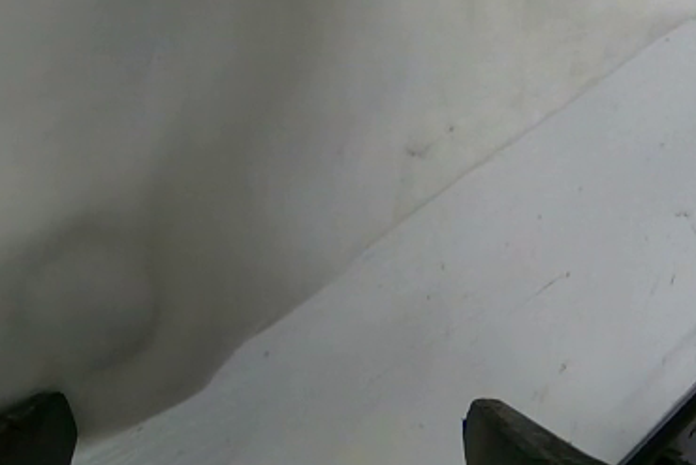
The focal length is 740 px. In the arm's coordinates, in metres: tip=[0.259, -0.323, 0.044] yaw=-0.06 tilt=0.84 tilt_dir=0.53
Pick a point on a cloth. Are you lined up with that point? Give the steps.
Cloth: at (44, 130)
Going straight down, the gripper lands at: (178, 363)
Gap right in the picture ~ -0.025 m
Gap up in the picture ~ 0.056 m
Picture right, in the arm's axes = (cos(yaw), sin(yaw)) = (cos(-0.06), sin(-0.06)) = (0.998, -0.060)
Picture up, in the arm's axes = (-sin(yaw), cos(yaw)) = (0.060, 0.998)
Move = gap right * picture right + gap up * picture up = -0.025 * (0.998, -0.060) + 0.056 * (0.060, 0.998) = (-0.022, 0.057) m
Goal = tip + move = (0.259, -0.323) + (-0.022, 0.057) = (0.237, -0.266) m
Length of the move = sqrt((-0.022)**2 + 0.057**2) = 0.061 m
Lined up (within 0.02 m)? 0.061 >= 0.02, so no
